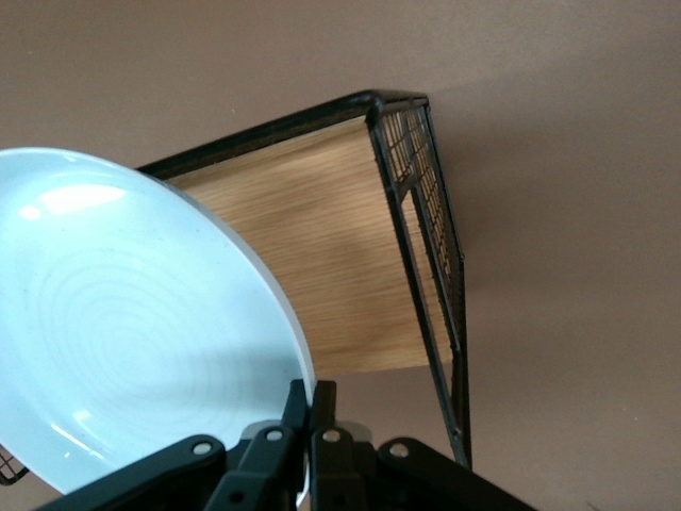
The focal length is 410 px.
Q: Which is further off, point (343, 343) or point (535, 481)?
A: Point (535, 481)
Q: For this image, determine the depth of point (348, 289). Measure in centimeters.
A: About 24.7 cm
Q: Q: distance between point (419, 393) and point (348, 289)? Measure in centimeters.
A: About 26.3 cm
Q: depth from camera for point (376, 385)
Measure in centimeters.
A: About 47.0 cm
